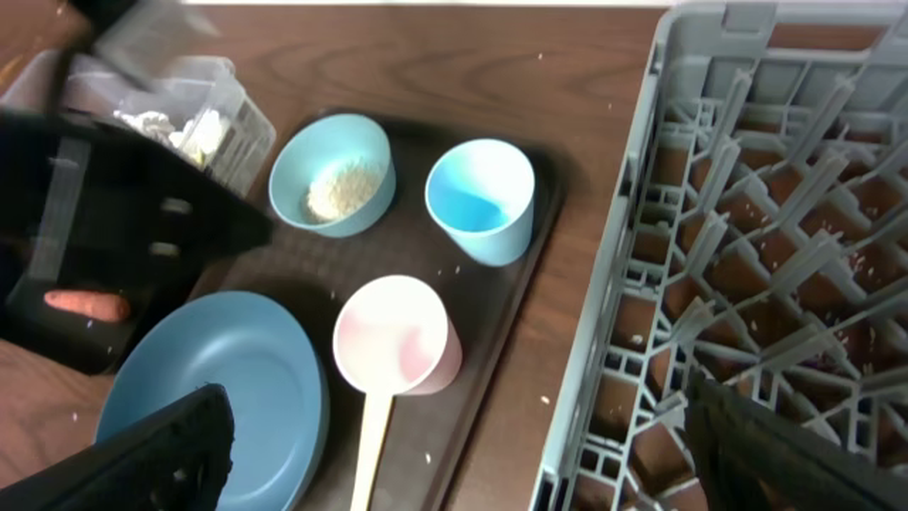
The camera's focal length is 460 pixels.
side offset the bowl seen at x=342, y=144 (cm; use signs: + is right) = -11
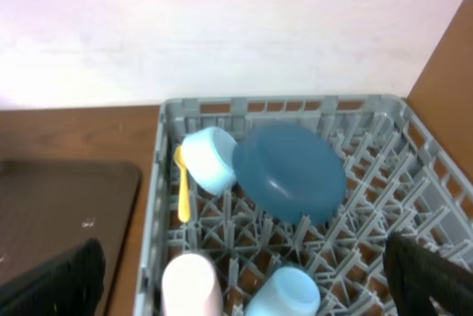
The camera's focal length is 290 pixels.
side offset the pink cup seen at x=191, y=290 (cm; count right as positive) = -5
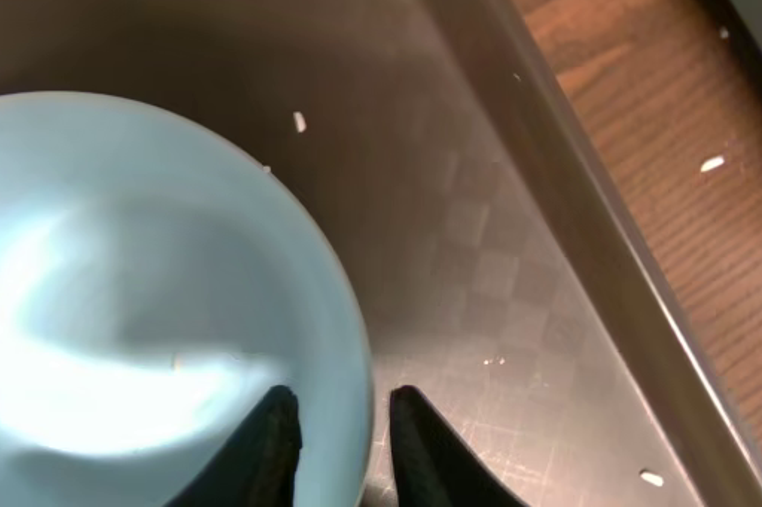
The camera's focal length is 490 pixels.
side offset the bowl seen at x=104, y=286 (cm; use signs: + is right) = -6
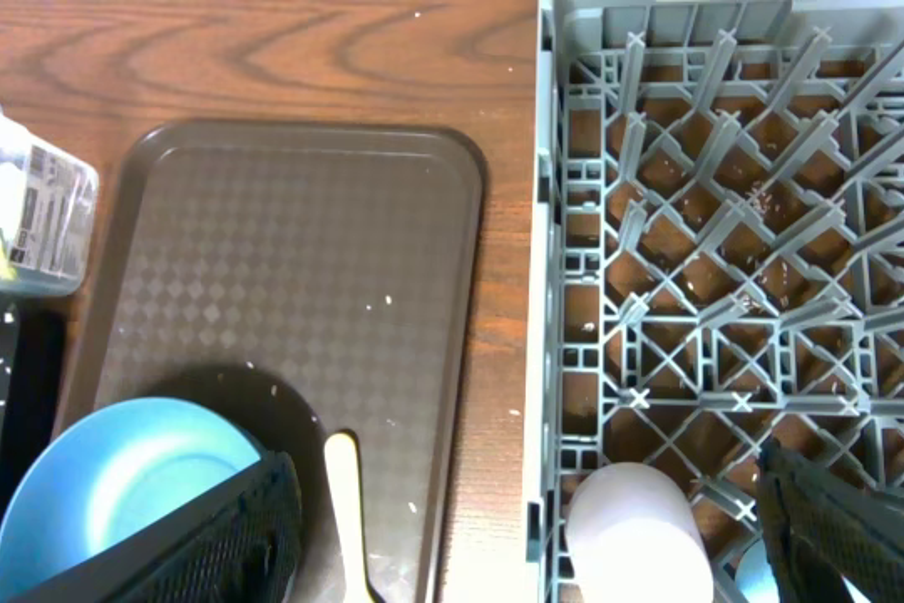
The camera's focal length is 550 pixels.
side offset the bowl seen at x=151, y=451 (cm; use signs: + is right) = -27
